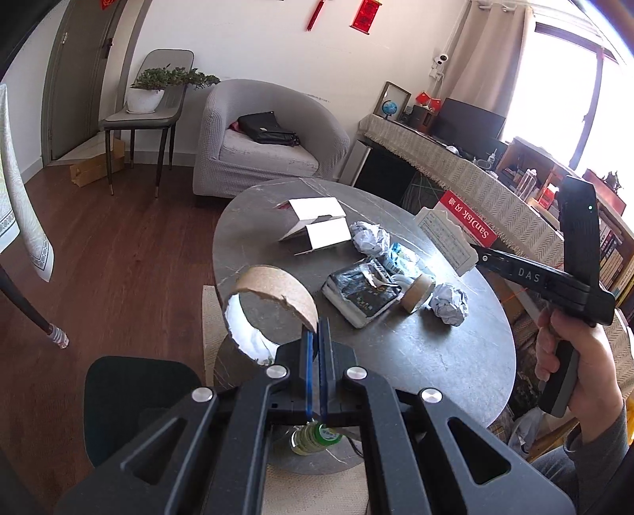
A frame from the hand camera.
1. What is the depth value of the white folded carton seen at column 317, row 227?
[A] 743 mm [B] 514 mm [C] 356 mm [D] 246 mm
D
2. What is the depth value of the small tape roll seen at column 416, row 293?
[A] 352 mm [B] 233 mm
B
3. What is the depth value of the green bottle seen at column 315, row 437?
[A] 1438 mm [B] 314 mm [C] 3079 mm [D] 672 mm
B
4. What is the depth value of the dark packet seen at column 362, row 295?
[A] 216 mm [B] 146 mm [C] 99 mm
A
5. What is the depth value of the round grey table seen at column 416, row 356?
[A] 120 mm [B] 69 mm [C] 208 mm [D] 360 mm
C
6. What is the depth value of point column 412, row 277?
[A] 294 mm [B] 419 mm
A
